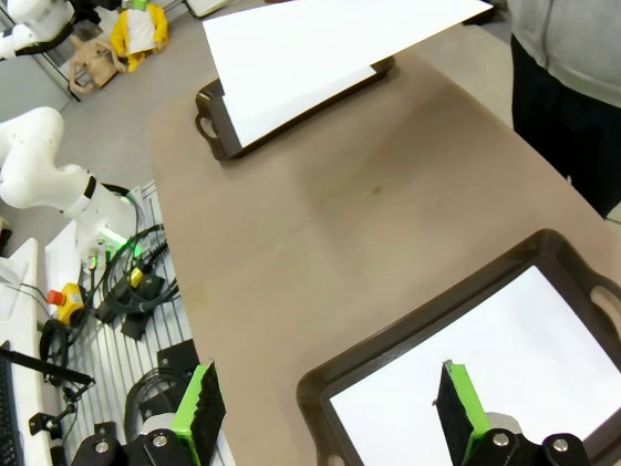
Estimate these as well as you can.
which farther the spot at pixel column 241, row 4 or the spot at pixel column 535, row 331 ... the spot at pixel column 241, row 4
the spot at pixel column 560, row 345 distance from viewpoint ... 0.393 m
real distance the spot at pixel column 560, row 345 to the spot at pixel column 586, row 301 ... 0.066 m
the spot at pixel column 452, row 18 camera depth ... 0.376 m
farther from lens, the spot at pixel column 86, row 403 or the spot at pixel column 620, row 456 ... the spot at pixel column 86, row 403
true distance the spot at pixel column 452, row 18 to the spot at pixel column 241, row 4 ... 3.580 m
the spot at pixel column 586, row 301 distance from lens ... 0.403 m
